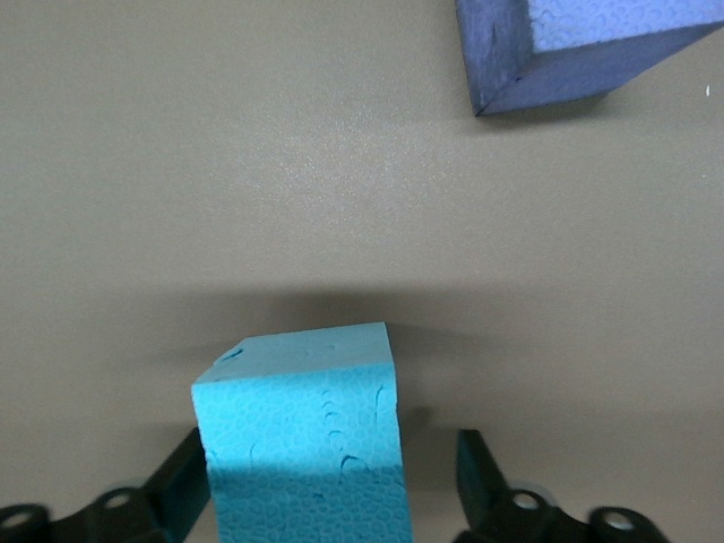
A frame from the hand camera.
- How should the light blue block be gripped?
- Close the jaws gently on its opposite sides, since its surface looks like foam that could dent.
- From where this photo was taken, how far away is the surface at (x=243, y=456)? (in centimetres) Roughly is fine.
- 12 cm
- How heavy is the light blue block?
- I can't tell its weight from a photo.
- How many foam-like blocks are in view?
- There are two blocks in view.
